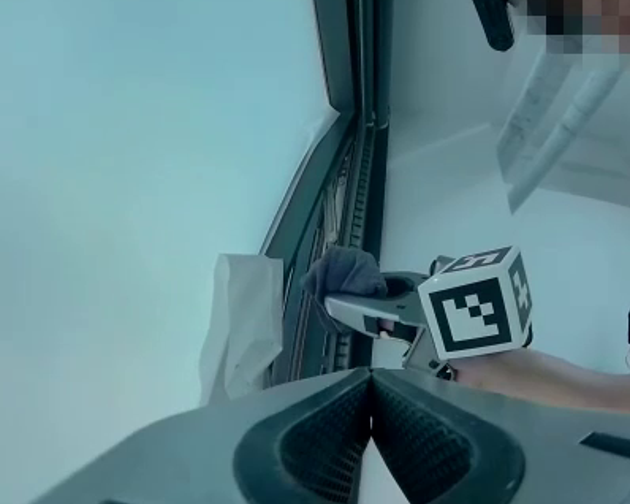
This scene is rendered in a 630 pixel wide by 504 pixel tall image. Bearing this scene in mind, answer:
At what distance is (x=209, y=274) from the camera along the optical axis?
274 millimetres

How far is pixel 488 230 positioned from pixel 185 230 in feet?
1.503

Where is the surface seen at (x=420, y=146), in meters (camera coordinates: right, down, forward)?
(0.227, -0.240, 0.474)

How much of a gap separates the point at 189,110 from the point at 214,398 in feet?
1.000

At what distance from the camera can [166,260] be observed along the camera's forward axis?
0.724 ft

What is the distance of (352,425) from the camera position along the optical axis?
87 millimetres

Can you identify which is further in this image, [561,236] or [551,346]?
[561,236]

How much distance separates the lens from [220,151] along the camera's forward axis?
0.838ft

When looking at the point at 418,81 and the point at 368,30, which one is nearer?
the point at 368,30

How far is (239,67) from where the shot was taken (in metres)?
0.235

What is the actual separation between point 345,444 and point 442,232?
0.384 metres

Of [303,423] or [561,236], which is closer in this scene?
[303,423]

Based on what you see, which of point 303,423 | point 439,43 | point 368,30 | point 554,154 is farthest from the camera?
point 554,154

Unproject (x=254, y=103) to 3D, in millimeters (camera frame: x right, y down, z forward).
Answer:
(-83, -185, 279)

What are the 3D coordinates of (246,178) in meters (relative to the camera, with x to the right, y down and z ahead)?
(-0.090, -0.094, 0.306)

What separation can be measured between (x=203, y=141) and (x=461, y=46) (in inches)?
20.80

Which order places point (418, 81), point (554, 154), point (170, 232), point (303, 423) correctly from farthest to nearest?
point (554, 154)
point (418, 81)
point (170, 232)
point (303, 423)

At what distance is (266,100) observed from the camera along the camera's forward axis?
297 millimetres

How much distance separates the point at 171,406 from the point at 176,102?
0.983ft

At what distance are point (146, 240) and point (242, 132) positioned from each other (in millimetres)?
167

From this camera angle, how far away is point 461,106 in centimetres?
46.9

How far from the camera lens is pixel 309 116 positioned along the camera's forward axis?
41.3 cm

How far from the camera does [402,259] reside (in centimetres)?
38.0
